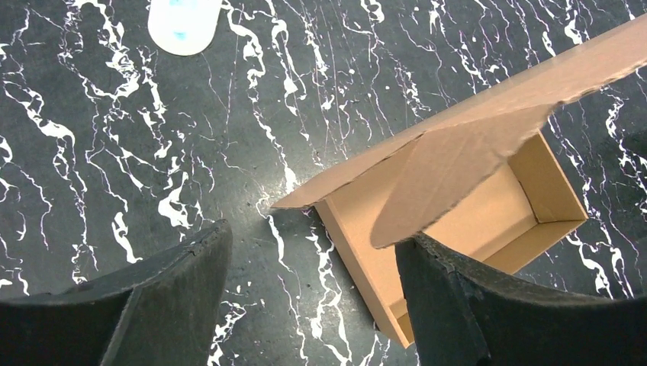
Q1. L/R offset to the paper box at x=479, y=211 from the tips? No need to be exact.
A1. Looks like 20 centimetres right.

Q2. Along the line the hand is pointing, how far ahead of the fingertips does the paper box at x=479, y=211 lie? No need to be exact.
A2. 15 centimetres from the fingertips.

